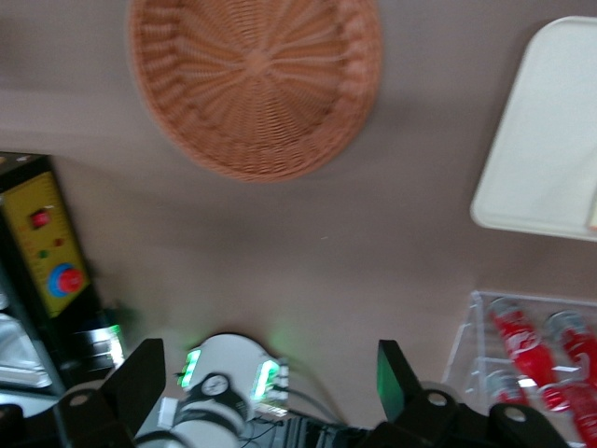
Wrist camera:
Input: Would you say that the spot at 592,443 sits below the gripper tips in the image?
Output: Yes.
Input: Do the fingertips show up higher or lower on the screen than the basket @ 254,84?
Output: The fingertips are lower in the frame.
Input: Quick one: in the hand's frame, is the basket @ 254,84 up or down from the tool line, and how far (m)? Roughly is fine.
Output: The gripper should go 0.19 m up.
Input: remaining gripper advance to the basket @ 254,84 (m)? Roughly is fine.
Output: Roughly 0.34 m ahead of the tips.
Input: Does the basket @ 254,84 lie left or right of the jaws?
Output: My answer: left.
